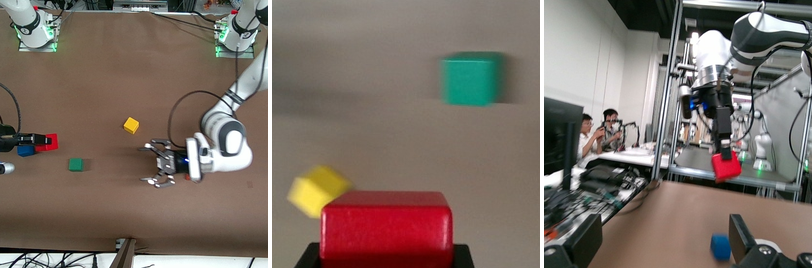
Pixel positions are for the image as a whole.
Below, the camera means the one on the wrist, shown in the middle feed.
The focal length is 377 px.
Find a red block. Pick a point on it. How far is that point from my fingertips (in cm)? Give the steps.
Where the fingertips would meet: at (391, 264), depth ≈ 16.4 cm
Red block: at (385, 257), depth ≈ 13.8 cm
Forward = object depth - fingertip depth = 13.8 - 16.4 = -2.6 cm
Right of the fingertips ≈ 0.0 cm
Down from the fingertips ≈ -1.2 cm
Distance = √(forward² + right² + down²) = √((-2.6)² + 0.0² + (-1.2)²) = 2.9 cm
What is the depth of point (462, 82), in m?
0.38
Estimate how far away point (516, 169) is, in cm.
44.4
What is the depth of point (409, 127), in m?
0.49
